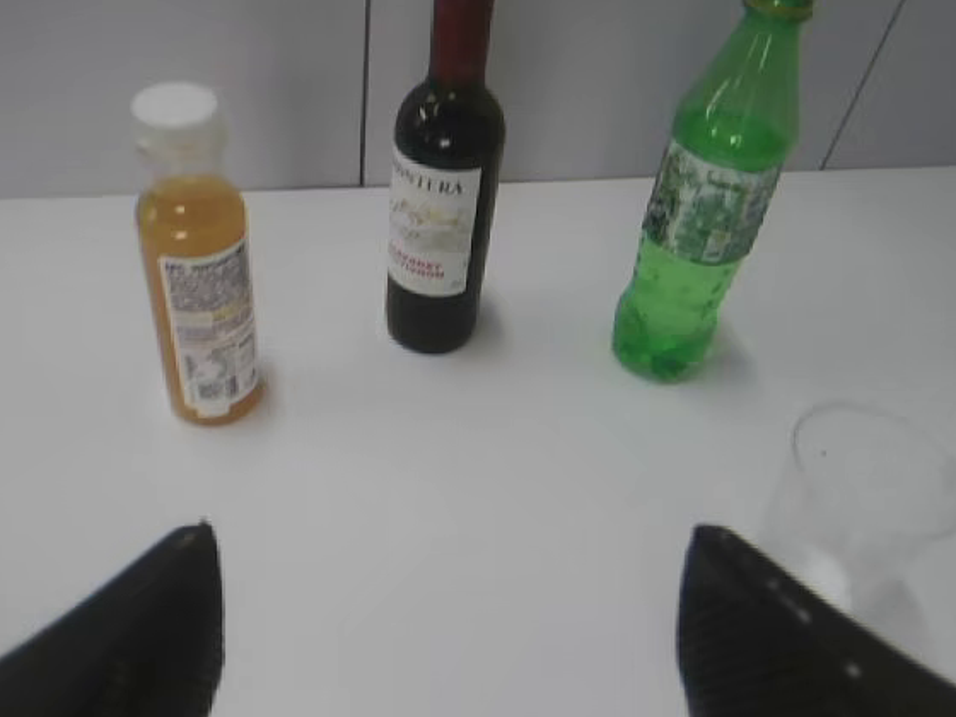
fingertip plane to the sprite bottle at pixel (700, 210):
32.8 centimetres
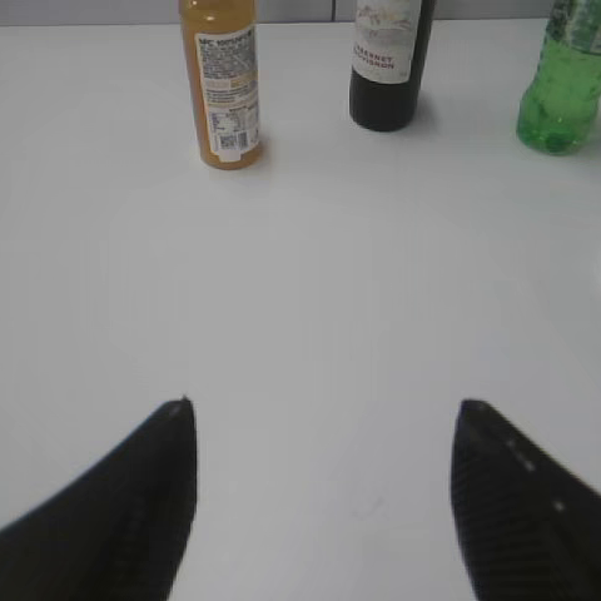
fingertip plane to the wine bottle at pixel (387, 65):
41.7 centimetres
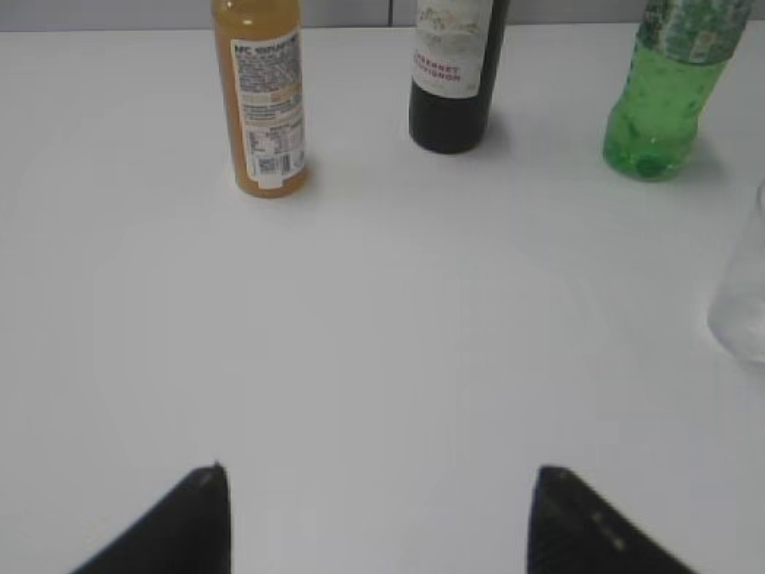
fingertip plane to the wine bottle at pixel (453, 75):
41.8 centimetres
